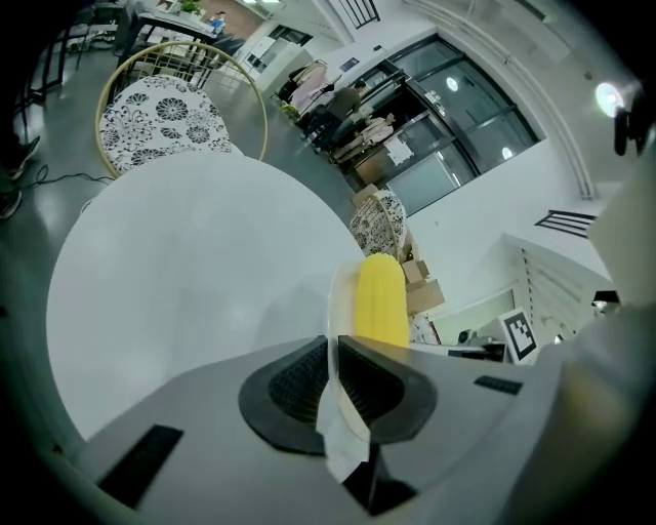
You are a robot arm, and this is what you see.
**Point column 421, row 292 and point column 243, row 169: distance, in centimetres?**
370 cm

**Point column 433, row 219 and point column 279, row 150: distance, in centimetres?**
297 cm

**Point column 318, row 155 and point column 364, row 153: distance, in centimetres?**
104 cm

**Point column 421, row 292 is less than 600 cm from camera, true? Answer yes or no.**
Yes

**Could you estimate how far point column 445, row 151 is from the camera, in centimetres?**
235 cm

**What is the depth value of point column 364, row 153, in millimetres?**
2984 mm

